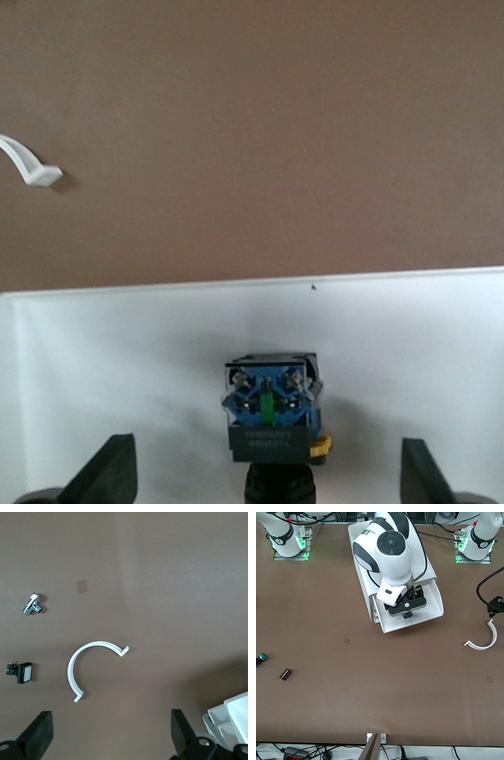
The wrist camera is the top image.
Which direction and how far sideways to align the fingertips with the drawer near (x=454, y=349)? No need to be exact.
right by 0.08 m

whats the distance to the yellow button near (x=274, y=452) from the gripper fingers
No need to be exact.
about 0.03 m

